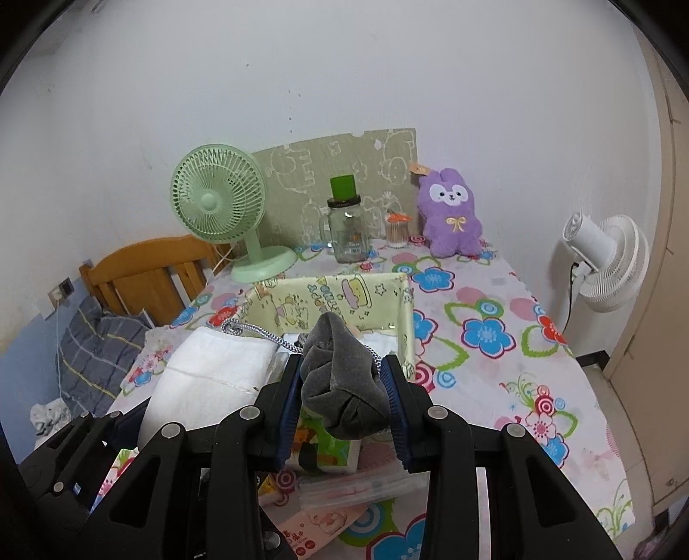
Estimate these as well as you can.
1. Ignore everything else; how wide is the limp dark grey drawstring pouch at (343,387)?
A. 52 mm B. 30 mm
B.
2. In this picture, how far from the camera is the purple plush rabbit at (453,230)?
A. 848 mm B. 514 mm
B.
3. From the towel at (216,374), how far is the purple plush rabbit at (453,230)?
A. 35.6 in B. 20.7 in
B.
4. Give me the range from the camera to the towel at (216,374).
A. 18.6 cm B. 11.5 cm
B.
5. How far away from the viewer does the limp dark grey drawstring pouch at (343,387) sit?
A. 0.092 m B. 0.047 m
A.
